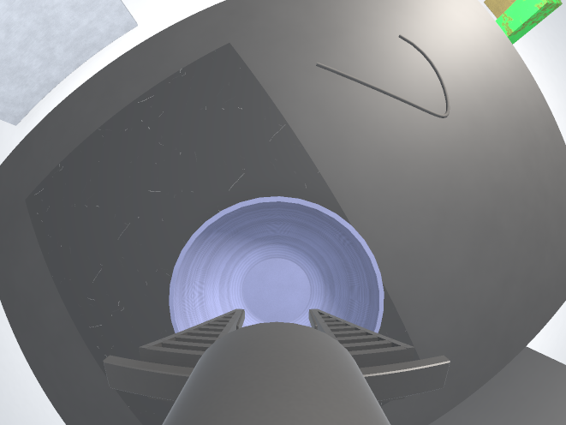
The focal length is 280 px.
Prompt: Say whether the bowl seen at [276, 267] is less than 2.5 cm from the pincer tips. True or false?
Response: false

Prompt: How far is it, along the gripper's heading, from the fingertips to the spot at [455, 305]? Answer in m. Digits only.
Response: 0.053

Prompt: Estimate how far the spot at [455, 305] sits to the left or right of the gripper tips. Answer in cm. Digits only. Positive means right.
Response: 17.0

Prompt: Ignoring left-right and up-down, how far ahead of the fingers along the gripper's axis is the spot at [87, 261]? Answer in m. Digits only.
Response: 0.055

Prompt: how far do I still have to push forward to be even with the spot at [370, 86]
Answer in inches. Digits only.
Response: 2.2

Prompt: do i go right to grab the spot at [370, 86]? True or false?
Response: true

